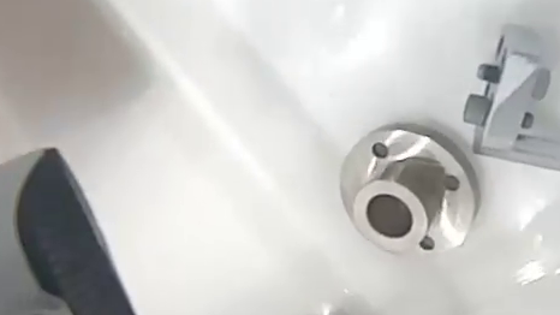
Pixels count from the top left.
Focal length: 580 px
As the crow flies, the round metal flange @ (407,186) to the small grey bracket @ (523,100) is 5.0 cm.
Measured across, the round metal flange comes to 5.2 cm.
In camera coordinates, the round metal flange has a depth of 20.9 cm.
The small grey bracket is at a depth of 18.2 cm.
